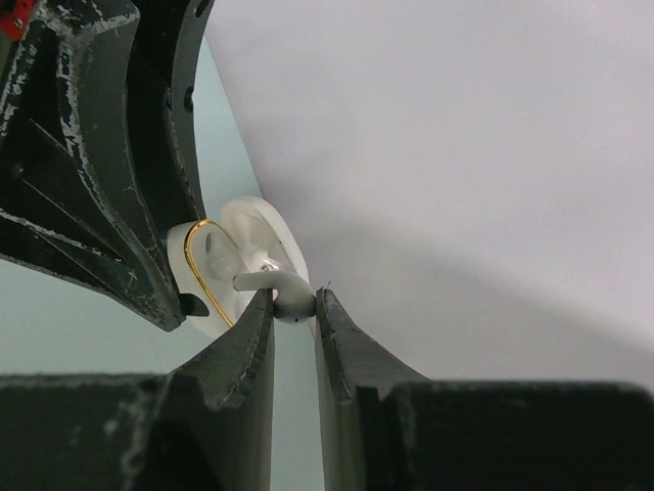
Let me know the depth of the spot at pixel column 180, row 116. Give it in cm. Return JSON.
Answer:
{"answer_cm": 15.0}
Is the spot at pixel column 582, row 189 nearer the camera than the spot at pixel column 185, row 399, or is it the reverse? Return JSON.
Answer:
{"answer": "spot at pixel column 185, row 399"}
Range to the spot at pixel column 378, row 374? Give it in cm. Return JSON.
Answer:
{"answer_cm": 7.8}
Tell me if the spot at pixel column 236, row 49 is beyond 100 cm from the camera. Return JSON.
Answer:
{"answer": false}
What's the z-distance of the spot at pixel column 152, row 125 from the camera? Give it in cm. Return JSON.
Answer:
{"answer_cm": 14.5}
How distant is the spot at pixel column 180, row 116 from the spot at pixel column 582, row 189? Give it in cm. Return JSON.
Answer:
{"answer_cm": 49.0}
